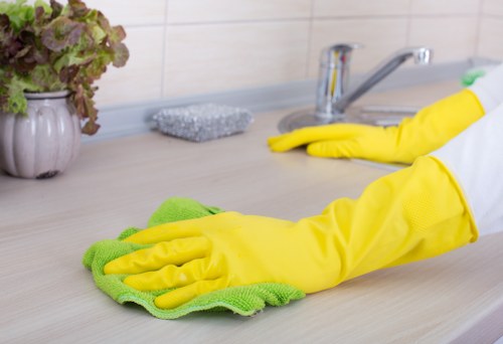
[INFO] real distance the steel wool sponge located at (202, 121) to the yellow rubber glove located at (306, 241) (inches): 15.0
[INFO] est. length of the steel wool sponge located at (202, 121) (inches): 4.3
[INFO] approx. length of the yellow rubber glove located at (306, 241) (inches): 12.1
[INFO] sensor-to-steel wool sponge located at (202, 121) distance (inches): 56.7
